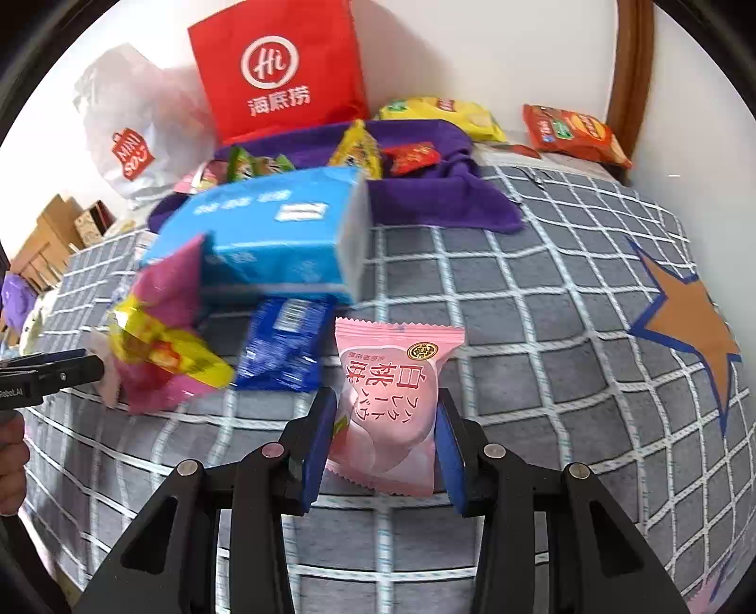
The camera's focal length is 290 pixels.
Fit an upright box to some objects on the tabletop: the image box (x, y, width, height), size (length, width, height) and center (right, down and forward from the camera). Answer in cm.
- blue snack packet: [232, 297, 101, 95]; [5.5, 4.7, 1.6]; [-5.1, 2.0, 15.5] cm

